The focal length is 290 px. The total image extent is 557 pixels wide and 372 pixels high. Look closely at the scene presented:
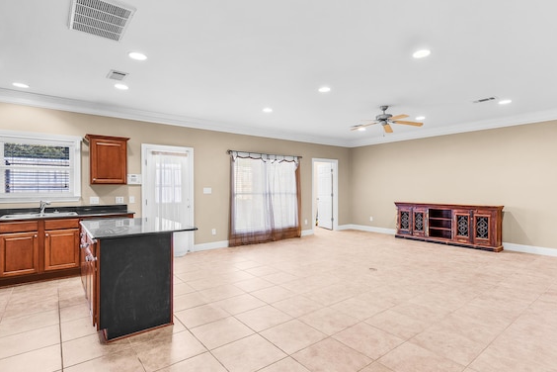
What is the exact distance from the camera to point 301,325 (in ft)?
9.14

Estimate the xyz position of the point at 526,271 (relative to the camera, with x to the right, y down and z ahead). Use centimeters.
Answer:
(377, 130, 441)

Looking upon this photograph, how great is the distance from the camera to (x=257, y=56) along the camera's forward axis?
320 cm

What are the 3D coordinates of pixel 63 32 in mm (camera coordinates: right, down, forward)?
(-1959, -1401, 2726)

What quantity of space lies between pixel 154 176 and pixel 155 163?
24 centimetres

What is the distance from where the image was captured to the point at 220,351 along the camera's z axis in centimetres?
235

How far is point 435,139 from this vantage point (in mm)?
7126

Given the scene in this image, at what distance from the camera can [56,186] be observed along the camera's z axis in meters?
4.65

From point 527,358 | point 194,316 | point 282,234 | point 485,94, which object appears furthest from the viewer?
point 282,234

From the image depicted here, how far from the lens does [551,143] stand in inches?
214

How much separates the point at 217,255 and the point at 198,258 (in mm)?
388

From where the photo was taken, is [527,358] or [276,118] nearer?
[527,358]

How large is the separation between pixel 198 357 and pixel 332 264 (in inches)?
121

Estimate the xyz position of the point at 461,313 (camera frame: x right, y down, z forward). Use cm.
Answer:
(189, 131, 301)

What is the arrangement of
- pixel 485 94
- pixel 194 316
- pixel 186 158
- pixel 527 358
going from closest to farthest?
pixel 527 358
pixel 194 316
pixel 485 94
pixel 186 158

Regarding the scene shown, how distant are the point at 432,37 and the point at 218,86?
2639mm

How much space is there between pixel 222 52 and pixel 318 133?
4742 millimetres

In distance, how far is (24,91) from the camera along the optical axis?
171 inches

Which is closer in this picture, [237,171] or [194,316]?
[194,316]

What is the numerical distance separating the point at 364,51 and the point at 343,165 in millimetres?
6008

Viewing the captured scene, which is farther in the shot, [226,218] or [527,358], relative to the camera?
[226,218]

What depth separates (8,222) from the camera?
3862 millimetres

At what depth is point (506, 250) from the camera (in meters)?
5.86
